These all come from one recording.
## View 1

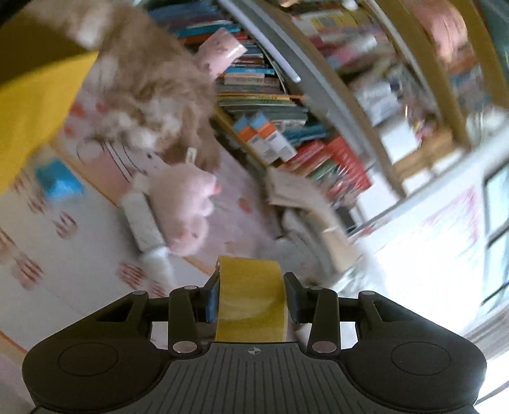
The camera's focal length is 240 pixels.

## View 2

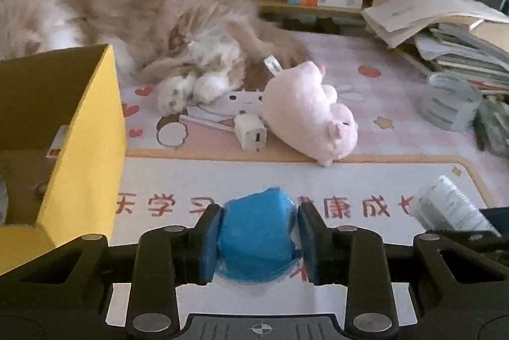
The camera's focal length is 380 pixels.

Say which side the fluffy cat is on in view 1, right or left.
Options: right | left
left
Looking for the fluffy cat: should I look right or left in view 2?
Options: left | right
left
